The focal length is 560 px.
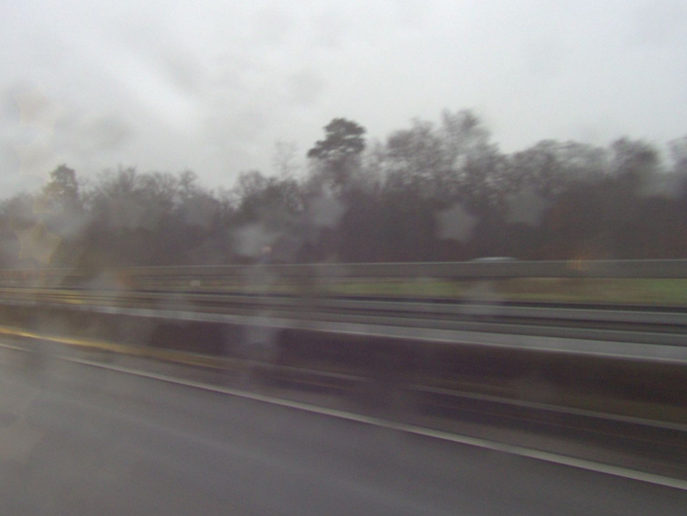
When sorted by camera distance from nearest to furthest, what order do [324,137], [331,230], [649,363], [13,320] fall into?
[324,137], [649,363], [13,320], [331,230]

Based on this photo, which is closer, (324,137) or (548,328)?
(324,137)

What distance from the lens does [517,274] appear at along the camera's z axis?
21.9 feet

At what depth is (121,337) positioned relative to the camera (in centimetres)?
983

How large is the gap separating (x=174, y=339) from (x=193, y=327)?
1.24m

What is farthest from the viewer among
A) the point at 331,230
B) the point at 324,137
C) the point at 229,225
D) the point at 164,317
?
the point at 331,230

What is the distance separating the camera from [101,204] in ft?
232

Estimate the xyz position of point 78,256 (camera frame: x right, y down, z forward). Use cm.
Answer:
(-3374, -24, 6804)

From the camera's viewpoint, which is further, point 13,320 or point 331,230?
point 331,230

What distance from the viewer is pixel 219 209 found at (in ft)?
220

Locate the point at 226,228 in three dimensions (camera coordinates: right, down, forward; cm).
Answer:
(-1157, -287, 5375)

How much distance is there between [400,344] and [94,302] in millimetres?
7168

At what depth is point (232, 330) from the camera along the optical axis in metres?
10.4

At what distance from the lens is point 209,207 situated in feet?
218

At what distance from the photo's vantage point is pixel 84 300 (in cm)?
1219

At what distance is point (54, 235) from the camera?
63.2 metres

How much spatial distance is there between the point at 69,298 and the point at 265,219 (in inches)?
1553

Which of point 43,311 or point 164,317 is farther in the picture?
point 43,311

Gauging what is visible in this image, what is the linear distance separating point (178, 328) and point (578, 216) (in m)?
7.88

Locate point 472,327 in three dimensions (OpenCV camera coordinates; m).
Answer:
(1.50, 0.80, 6.75)

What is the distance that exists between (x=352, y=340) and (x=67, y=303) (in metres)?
7.59

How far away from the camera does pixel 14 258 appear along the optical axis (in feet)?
232

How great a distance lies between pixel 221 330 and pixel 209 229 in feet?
192
